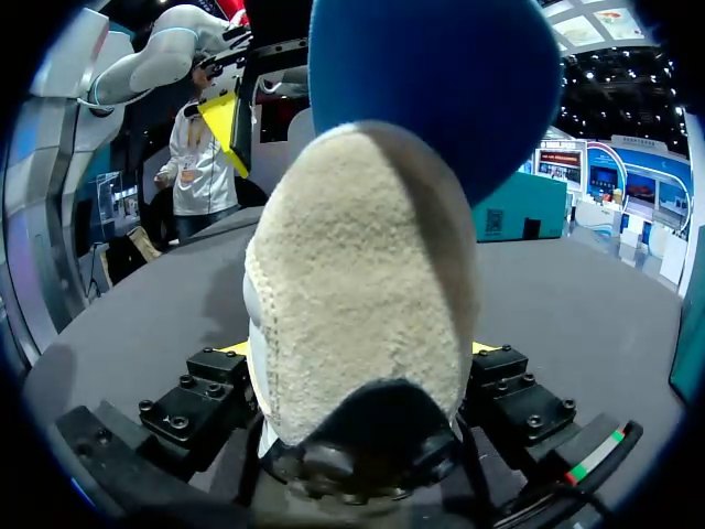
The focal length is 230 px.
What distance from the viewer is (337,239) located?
0.052 metres

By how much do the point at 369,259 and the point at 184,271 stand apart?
34.5 cm

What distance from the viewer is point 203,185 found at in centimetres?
97.8

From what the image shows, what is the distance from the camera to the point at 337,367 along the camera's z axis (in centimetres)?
4.9

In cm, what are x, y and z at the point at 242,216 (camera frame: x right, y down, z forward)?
(-37.6, -12.2, 69.6)

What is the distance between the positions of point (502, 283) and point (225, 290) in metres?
0.319

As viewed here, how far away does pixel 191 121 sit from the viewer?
83.0 cm

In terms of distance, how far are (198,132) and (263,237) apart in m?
1.290

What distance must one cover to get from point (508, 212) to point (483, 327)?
0.309 m

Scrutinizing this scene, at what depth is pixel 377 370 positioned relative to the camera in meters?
0.049

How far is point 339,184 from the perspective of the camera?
52 millimetres

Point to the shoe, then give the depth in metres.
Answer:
[364, 276], 0.052 metres

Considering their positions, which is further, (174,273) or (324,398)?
(174,273)

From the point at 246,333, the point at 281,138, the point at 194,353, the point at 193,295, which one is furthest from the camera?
the point at 281,138

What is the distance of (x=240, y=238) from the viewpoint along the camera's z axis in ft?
1.434

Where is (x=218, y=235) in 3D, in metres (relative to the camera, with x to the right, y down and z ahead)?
(-0.322, -0.043, 0.474)

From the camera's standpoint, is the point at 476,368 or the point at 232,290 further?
the point at 232,290

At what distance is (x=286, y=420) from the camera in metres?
0.049
